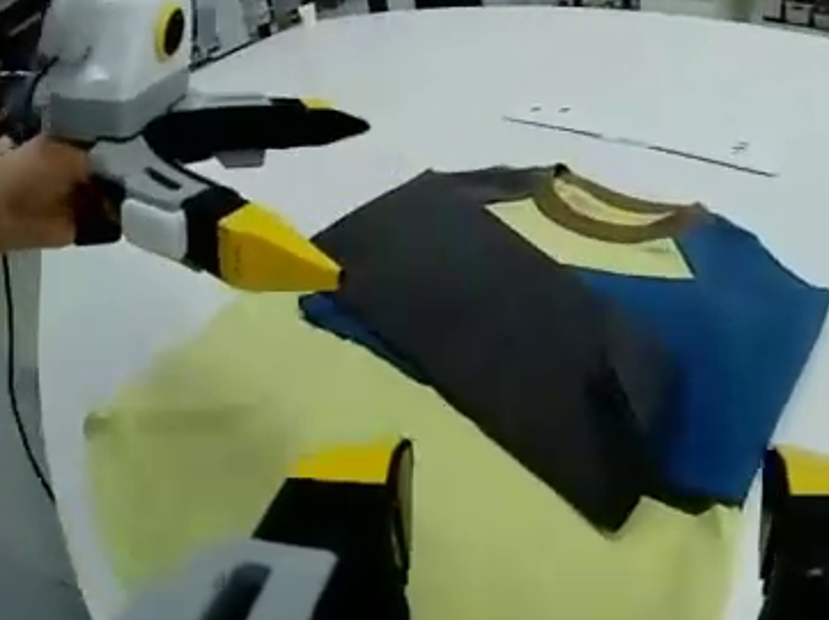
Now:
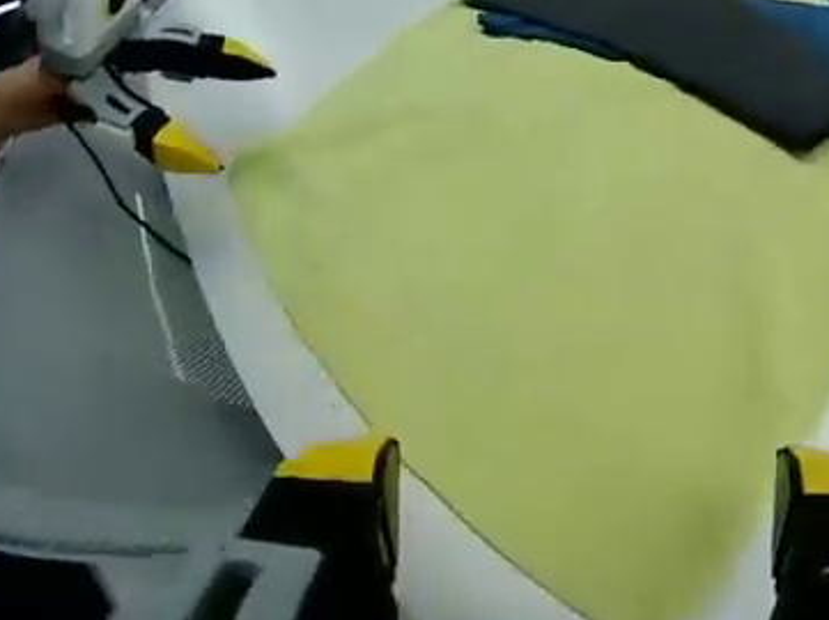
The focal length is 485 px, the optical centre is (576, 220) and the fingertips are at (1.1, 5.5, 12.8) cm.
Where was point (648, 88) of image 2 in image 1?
[452, 426]
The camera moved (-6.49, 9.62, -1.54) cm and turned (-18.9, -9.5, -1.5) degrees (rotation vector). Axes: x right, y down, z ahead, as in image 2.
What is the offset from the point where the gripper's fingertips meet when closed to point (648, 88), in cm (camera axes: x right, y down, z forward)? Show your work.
Match in image 1: (452, 426)
Lens distortion: too large to triangulate
Depth ≈ 25.4 cm
Right of the camera ≈ 3.9 cm
Down from the camera ≈ -7.2 cm
From the fingertips = (right, down, depth) - fingertips = (3.9, -7.2, 25.4) - (1.1, 5.5, 12.8) = (2.8, -12.7, 12.6) cm
Would closing now pinch that exact spot? no
